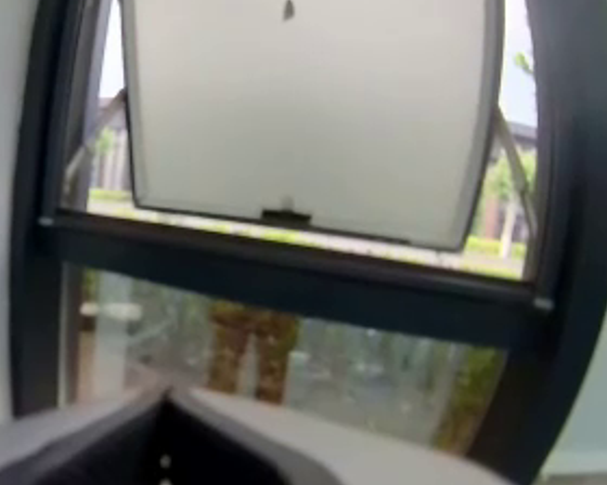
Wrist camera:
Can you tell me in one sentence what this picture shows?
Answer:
A blurry, tilted view of a dark-framed window with a pale upper panel propped open by side arms, greenery outside, and part of a dark gripper at the bottom edge.
Please report the distance between the lens and the point at [319, 33].
Answer:
637 mm
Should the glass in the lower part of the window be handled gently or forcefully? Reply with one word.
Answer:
Gently
Camera distance of the point at [308, 57]?
Answer:
657 mm
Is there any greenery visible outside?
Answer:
Yes, there is.
